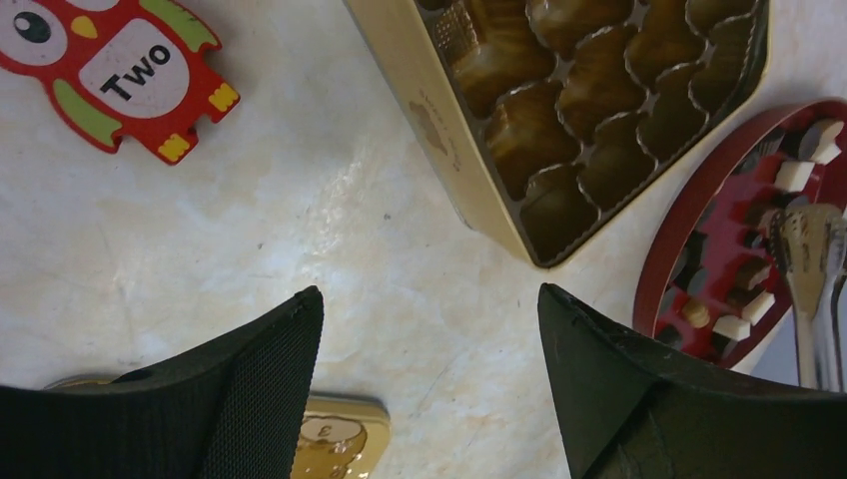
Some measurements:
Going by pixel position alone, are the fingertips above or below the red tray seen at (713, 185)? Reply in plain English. In the image, the fingertips are below the red tray seen at (713, 185).
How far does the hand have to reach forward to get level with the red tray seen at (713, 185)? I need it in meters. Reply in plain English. Around 0.159 m to go.
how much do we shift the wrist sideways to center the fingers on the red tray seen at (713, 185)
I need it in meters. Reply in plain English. About 0.213 m to the right, I think.
